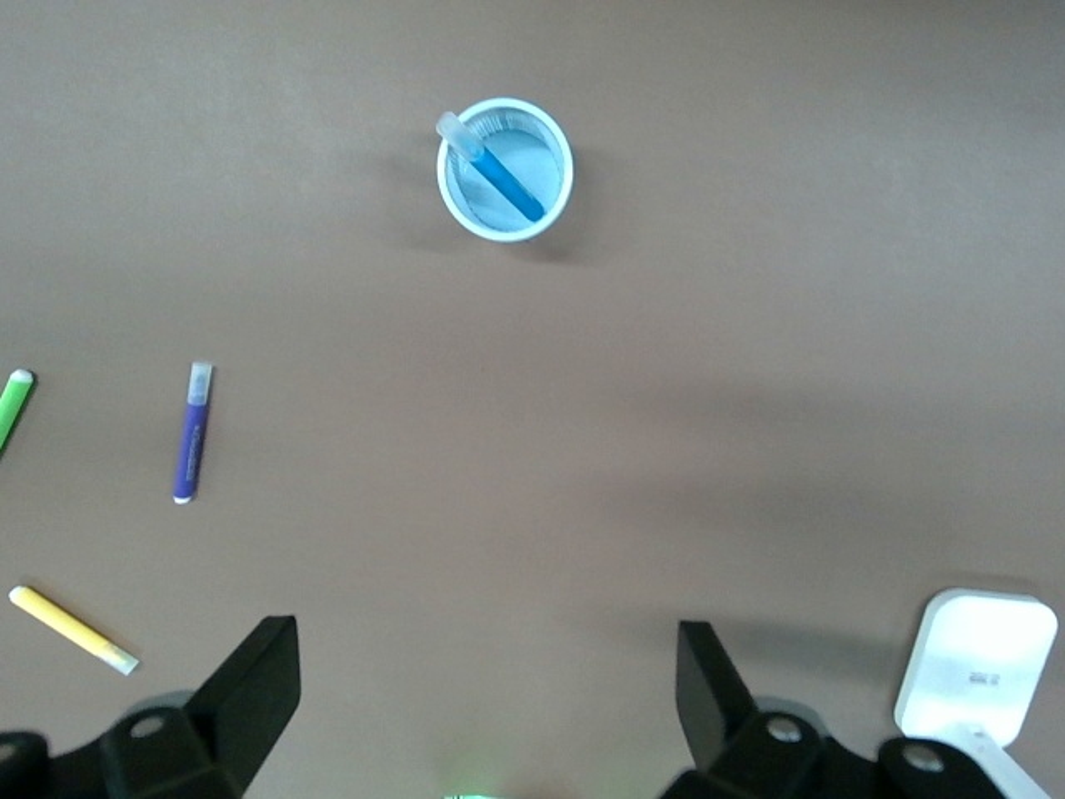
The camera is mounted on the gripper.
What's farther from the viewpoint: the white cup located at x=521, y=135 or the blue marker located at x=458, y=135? the white cup
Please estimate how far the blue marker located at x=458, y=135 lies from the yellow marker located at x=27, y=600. 595 mm
